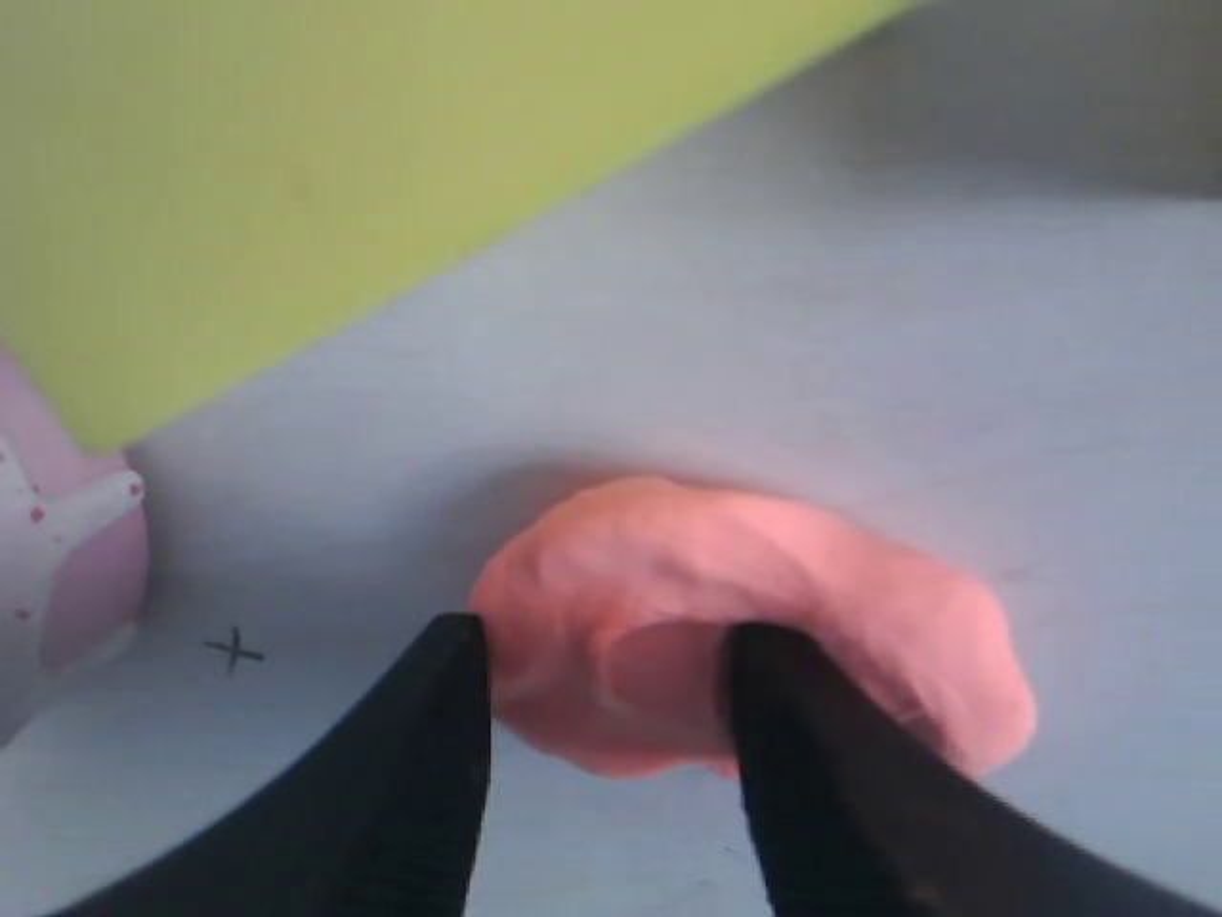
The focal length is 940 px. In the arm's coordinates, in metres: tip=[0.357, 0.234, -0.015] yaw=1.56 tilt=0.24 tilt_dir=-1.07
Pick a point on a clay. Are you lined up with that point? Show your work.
Clay: pixel (608, 602)
Where the gripper would land: (620, 686)
Gap right in the image ≈ -0.002 m
Gap up in the image ≈ 0.013 m
Image right, in the arm's axes = (cos(yaw), sin(yaw)) = (cos(1.56), sin(1.56)) = (0.011, 1.000)
Image up, in the arm's axes = (-sin(yaw), cos(yaw)) = (-1.000, 0.011)
Move = gap right · image right + gap up · image up = -0.002 · (0.011, 1.000) + 0.013 · (-1.000, 0.011) = (-0.013, -0.002) m
New position = tip + move = (0.357, 0.234) + (-0.013, -0.002) = (0.344, 0.232) m
Length of the move = √((-0.013)² + (-0.002)²) = 0.013 m
Lined up (within 0.02 m)? 0.013 < 0.02, so yes
